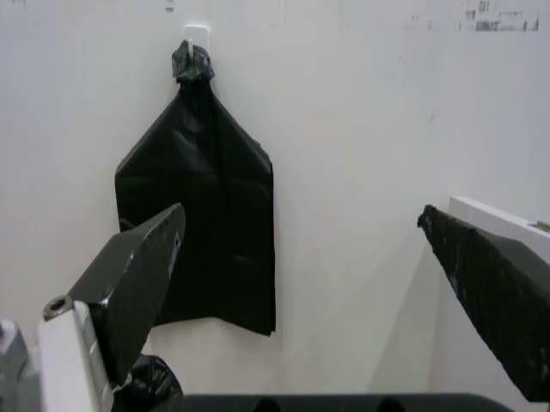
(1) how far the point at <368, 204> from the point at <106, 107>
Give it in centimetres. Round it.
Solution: 54 centimeters.
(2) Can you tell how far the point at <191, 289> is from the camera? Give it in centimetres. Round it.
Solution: 58 centimeters.
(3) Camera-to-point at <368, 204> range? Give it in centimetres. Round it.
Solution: 57 centimeters.
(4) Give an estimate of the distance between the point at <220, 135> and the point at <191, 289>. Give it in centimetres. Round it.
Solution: 25 centimeters.
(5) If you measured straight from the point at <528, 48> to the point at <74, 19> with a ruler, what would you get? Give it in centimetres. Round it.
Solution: 85 centimeters.
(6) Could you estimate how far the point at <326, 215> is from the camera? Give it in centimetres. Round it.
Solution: 57 centimeters.
